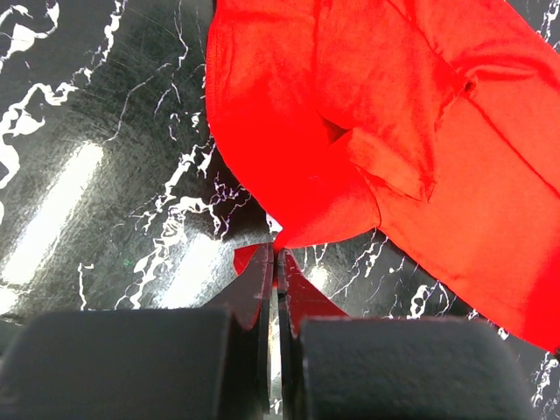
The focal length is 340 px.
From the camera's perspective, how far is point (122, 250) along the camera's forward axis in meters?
0.288

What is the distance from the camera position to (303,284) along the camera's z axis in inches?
4.06

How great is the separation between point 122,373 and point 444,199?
430 mm

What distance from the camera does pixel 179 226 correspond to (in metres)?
0.303

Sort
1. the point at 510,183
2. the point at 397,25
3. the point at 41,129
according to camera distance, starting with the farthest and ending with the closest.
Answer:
1. the point at 510,183
2. the point at 397,25
3. the point at 41,129

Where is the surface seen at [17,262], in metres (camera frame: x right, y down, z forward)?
(-0.204, 0.039, 0.262)

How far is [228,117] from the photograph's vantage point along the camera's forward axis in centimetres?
30.3

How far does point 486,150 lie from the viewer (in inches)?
16.59

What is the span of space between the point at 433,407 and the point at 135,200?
0.965 feet

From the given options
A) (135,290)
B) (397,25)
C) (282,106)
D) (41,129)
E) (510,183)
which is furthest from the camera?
(510,183)

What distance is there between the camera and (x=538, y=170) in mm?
455

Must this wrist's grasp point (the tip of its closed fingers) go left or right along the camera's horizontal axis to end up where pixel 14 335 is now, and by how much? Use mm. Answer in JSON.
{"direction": "left", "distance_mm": 23}

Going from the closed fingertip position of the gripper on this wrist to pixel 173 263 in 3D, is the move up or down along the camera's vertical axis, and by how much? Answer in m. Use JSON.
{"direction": "down", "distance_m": 0.026}

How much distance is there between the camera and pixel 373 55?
1.137 ft

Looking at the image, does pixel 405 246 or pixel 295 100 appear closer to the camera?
pixel 295 100

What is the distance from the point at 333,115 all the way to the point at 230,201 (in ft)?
0.436

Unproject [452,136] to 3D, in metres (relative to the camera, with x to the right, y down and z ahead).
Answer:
(0.203, -0.091, 0.401)

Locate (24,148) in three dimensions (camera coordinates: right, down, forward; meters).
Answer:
(-0.194, -0.049, 0.255)

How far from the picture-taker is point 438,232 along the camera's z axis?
40.7 centimetres

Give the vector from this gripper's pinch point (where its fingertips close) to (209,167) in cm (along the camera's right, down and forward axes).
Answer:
(-6.3, -6.0, 15.8)

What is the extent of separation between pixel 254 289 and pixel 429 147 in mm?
342

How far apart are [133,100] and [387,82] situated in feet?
0.817

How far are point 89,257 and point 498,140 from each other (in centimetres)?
47.3

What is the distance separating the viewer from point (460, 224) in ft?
1.375

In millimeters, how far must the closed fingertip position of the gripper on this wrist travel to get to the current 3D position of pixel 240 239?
180

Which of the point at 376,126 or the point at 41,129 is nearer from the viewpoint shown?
the point at 41,129

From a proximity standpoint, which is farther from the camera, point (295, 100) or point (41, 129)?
point (295, 100)
